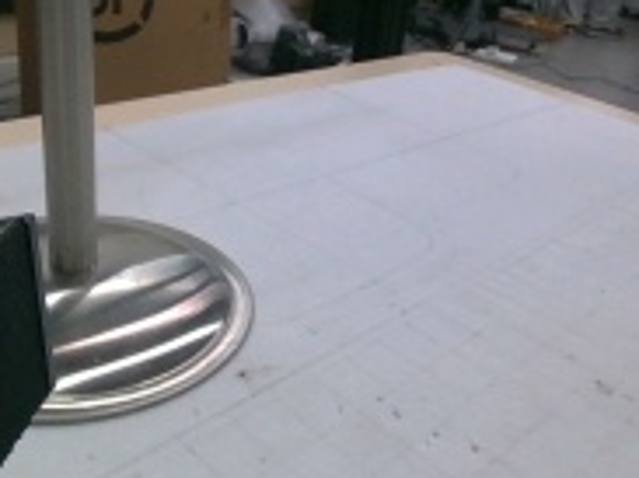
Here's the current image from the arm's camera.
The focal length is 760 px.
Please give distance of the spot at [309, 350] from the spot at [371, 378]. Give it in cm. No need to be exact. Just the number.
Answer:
3
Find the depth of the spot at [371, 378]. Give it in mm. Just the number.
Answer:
299
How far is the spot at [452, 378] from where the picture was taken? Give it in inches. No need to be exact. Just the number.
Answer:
12
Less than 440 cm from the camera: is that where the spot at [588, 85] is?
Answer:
Yes.
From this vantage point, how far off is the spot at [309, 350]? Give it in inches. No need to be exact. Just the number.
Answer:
12
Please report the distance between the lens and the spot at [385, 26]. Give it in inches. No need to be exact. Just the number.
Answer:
62
